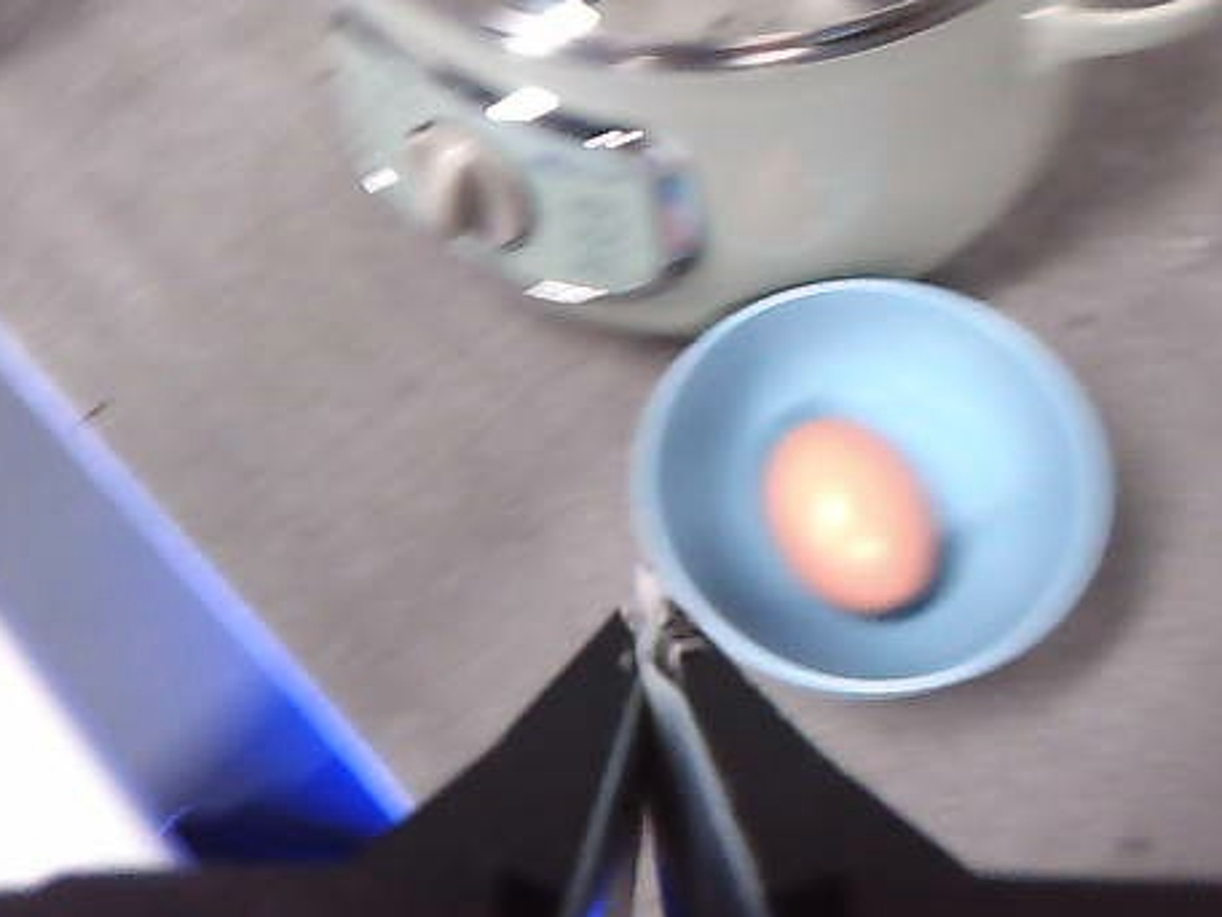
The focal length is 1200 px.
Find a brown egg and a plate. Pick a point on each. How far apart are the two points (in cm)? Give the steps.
Brown egg: pixel (853, 518), depth ≈ 33.5 cm
Plate: pixel (992, 433), depth ≈ 35.7 cm
Gap across the image ≈ 5.1 cm
Depth gap = 35.7 − 33.5 = 2.2 cm
Straight-line distance = √(gap across the image² + depth gap²) = √(5.1² + 2.2²) = 5.6 cm
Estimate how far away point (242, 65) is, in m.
0.483
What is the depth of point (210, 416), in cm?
40.4
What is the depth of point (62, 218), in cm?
45.1
